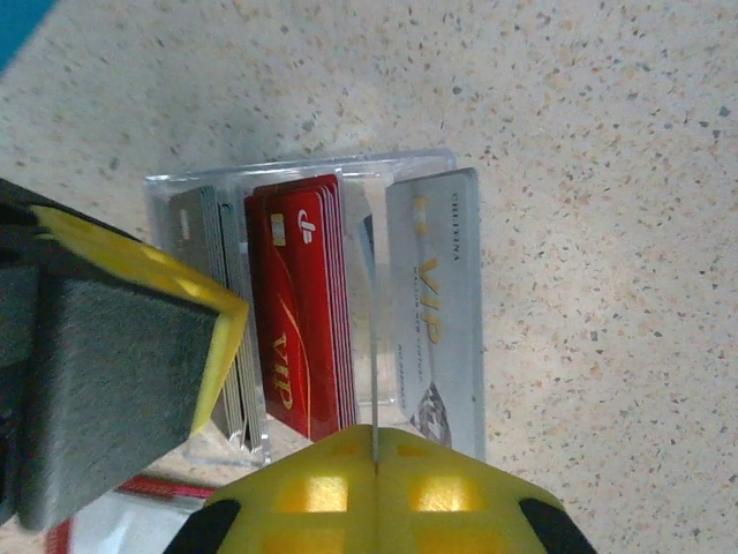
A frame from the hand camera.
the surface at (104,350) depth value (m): 0.086
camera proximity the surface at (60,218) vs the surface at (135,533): surface at (60,218)
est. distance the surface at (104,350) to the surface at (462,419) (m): 0.092
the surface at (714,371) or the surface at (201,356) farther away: surface at (714,371)
